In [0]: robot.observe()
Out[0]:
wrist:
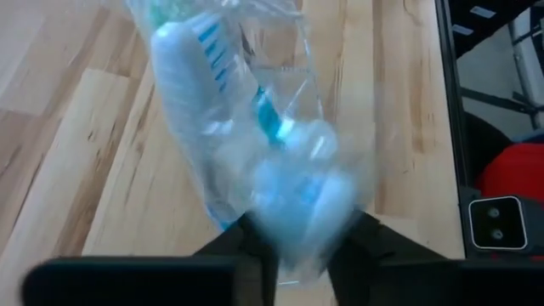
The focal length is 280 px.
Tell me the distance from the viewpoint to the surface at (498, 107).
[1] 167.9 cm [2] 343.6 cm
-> 1
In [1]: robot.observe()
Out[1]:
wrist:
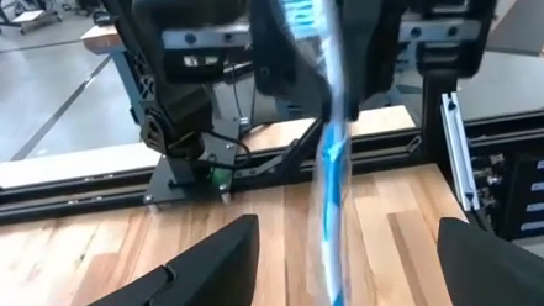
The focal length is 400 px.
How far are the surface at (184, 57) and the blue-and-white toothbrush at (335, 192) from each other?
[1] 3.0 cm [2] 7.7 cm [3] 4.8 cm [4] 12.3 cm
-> 4
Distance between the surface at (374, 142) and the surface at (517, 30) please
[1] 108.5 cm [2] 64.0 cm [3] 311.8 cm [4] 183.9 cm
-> 3
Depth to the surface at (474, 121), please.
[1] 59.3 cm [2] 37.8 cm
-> 1
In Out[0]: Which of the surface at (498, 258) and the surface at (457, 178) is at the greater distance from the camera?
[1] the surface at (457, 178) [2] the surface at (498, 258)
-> 1
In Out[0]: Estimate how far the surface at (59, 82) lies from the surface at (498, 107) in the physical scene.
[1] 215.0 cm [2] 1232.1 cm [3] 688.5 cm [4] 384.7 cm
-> 1
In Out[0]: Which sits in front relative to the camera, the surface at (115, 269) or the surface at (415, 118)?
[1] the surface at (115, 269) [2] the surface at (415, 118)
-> 1
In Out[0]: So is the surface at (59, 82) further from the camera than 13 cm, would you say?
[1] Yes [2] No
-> 1
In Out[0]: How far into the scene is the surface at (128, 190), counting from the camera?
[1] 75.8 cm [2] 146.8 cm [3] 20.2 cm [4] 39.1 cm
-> 3
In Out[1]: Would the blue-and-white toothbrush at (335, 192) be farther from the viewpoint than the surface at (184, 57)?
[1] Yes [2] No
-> 2
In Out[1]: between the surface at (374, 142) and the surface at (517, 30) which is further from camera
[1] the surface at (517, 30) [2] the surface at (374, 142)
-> 1
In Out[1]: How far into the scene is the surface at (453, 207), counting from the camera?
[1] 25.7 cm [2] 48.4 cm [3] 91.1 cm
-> 2
